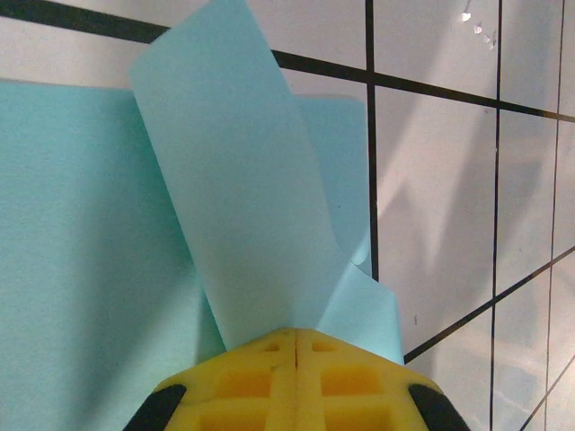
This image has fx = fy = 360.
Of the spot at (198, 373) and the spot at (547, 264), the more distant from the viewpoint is the spot at (547, 264).
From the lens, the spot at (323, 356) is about 7.5 centimeters away.
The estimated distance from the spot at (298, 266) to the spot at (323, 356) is 2.5 centimeters.
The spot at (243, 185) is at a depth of 8.0 centimeters.
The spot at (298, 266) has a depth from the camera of 9.2 centimeters.
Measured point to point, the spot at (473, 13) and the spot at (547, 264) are 18.0 centimeters apart.
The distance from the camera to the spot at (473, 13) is 15.1 centimeters.
